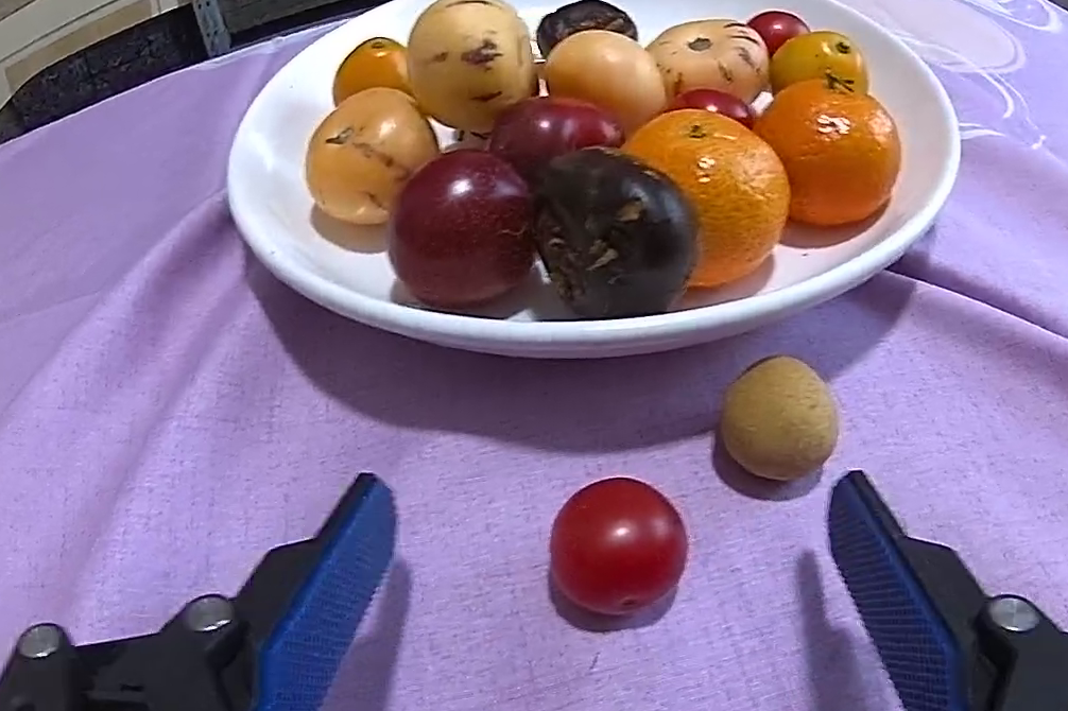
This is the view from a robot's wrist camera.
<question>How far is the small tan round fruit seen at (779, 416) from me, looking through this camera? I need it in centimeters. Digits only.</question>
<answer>13.4</answer>
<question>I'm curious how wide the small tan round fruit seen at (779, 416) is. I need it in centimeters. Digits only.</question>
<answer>2.7</answer>
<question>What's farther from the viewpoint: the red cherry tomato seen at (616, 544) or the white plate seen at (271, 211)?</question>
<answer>white plate</answer>
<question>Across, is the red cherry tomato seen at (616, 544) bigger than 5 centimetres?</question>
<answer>No</answer>
